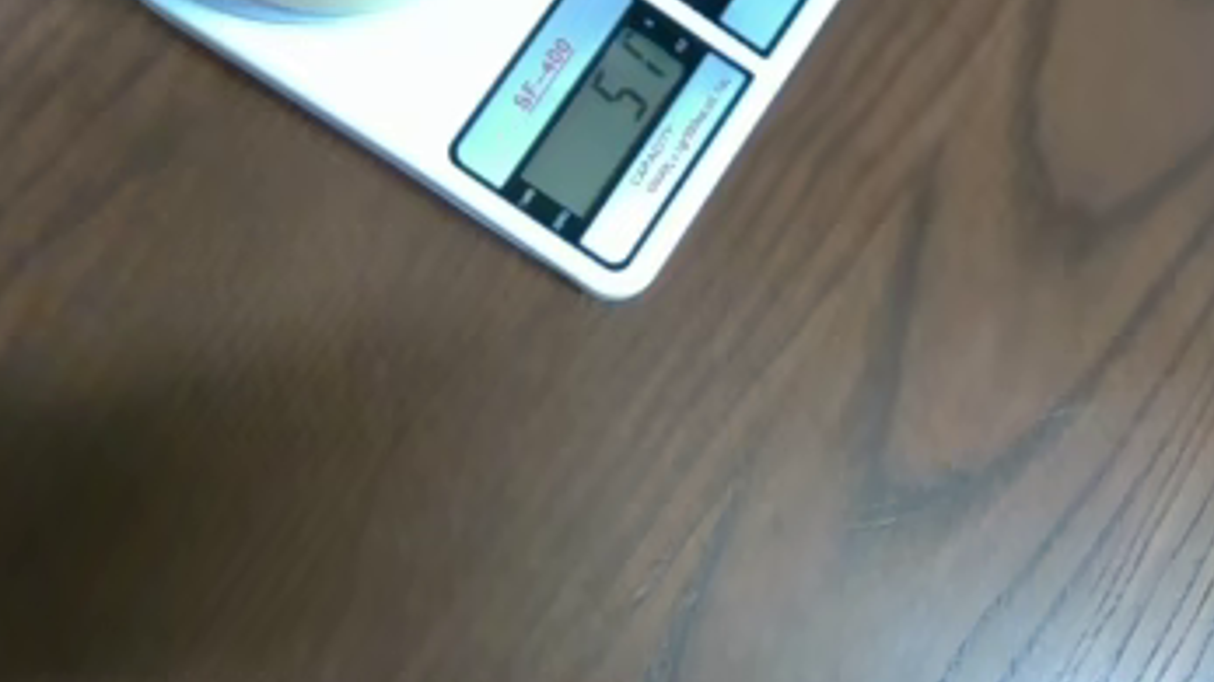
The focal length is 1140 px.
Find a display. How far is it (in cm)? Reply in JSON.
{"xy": [627, 89], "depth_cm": 30.3}
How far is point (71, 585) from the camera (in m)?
0.29
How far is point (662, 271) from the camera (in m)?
0.31
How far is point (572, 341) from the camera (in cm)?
30.9
